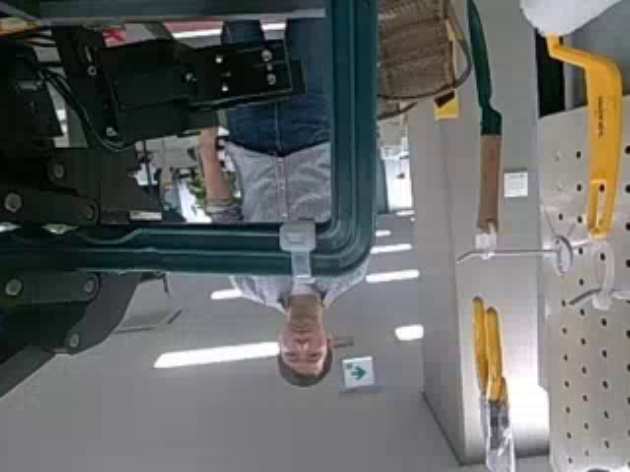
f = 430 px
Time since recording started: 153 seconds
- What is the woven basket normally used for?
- Holding or carrying things
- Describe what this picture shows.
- An upside-down indoor view shows a person in a light shirt and jeans behind a dark green frame and black robot parts, with tools hanging beside a white pegboard.
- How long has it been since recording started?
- 153 seconds
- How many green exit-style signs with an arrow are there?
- One
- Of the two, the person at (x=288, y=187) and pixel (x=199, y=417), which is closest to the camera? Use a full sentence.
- In the depth comparison of the person at (x=288, y=187) and pixel (x=199, y=417), the closer one is the person at (x=288, y=187).
